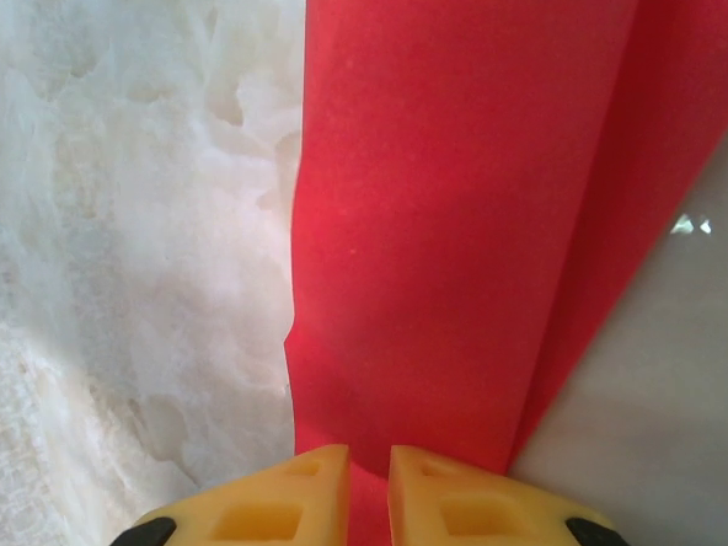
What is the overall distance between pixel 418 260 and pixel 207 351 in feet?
0.25

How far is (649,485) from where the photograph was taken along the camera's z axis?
0.208 ft

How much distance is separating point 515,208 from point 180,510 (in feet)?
0.20

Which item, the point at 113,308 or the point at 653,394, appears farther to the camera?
the point at 113,308

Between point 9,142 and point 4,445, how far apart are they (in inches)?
8.45

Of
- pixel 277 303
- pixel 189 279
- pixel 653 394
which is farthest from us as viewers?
pixel 189 279

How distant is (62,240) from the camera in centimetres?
18.2

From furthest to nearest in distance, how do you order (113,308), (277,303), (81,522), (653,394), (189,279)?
(81,522)
(113,308)
(189,279)
(277,303)
(653,394)

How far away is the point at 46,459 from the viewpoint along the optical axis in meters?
0.25

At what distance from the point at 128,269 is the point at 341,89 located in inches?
4.13

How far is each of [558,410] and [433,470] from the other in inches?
0.90

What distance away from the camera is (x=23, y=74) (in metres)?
0.18

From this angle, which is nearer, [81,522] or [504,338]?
[504,338]

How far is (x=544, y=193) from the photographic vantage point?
0.06 meters

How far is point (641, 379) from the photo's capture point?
0.203 feet

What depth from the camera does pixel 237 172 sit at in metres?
0.11

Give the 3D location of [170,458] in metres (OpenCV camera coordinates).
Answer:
(-0.063, 0.061, 0.157)

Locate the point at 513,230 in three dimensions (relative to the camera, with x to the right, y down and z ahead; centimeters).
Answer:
(2.1, -0.6, 6.7)

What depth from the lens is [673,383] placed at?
60mm

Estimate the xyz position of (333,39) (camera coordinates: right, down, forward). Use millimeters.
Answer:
(-5, -37, 77)

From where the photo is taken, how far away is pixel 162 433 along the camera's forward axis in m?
0.16

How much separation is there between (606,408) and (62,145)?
0.595 feet

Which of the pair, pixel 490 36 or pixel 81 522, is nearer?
pixel 490 36
